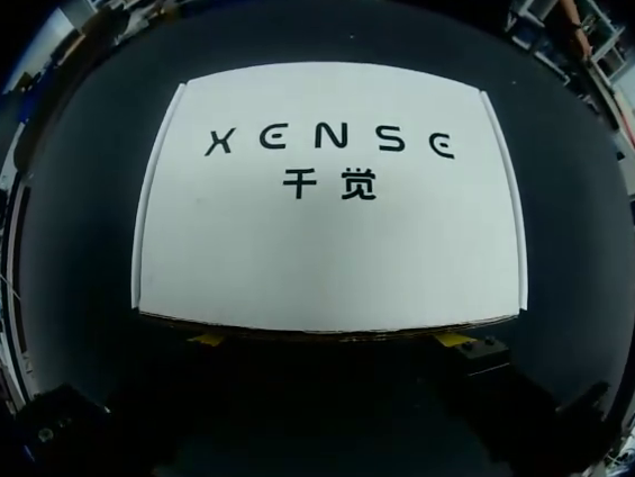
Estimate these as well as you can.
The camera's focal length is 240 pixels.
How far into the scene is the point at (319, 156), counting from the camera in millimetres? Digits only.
104
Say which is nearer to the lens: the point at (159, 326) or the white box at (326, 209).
white box at (326, 209)
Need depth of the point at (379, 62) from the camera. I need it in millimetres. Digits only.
162
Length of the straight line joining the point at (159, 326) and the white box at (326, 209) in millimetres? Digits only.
129
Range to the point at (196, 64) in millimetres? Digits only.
174
